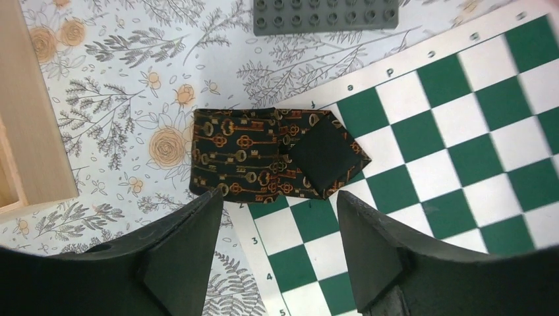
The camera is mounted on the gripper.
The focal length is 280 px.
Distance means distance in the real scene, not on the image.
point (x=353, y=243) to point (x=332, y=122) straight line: 16 centimetres
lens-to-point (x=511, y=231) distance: 24 centimetres
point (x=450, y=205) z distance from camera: 25 centimetres
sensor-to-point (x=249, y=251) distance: 27 centimetres
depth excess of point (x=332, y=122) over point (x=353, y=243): 14 centimetres
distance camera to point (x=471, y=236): 24 centimetres
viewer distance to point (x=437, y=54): 24 centimetres
